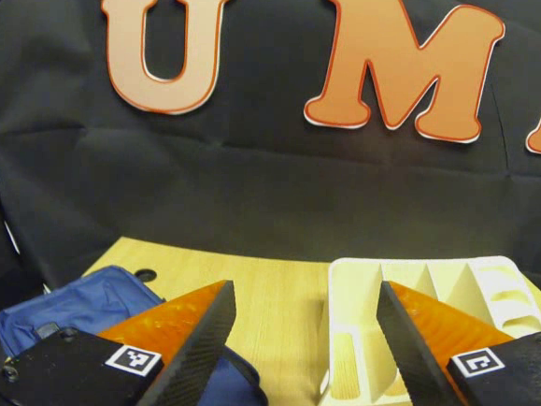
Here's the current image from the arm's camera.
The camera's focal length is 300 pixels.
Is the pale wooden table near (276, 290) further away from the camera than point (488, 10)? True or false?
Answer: true
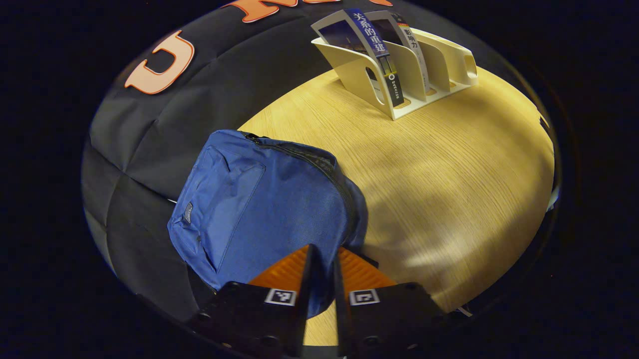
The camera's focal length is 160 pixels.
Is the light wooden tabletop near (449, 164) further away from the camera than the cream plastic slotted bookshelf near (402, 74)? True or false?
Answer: false
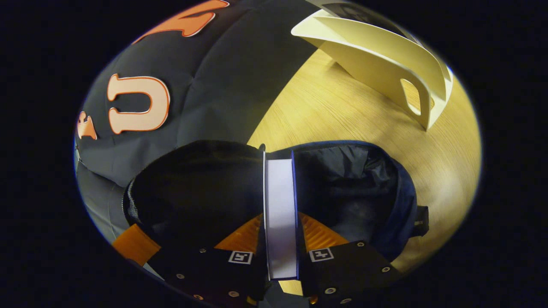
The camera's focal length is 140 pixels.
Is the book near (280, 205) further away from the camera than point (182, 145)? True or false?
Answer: false
